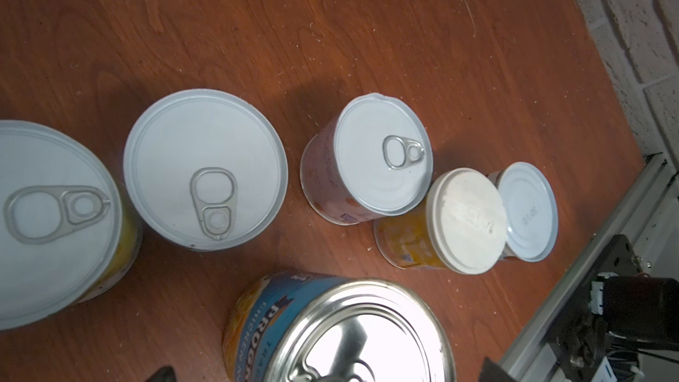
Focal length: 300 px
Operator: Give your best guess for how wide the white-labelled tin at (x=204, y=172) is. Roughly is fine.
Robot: ~74 millimetres
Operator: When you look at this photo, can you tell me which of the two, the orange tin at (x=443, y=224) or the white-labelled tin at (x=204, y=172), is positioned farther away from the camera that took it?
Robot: The orange tin
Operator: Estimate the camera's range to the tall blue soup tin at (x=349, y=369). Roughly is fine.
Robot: ~117 millimetres
